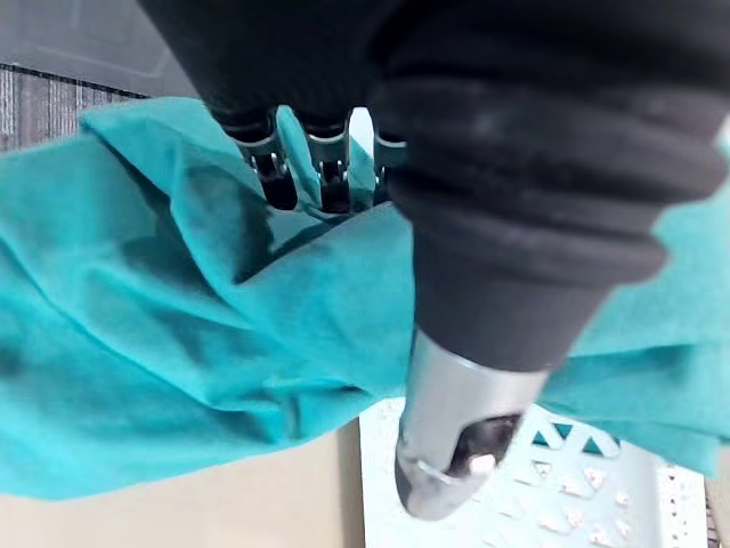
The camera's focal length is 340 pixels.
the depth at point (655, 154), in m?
0.047 meters

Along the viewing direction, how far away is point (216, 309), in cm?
11.6 centimeters

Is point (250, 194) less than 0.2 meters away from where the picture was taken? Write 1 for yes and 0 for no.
1

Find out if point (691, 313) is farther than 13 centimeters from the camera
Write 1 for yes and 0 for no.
0

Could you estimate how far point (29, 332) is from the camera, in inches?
4.9 inches

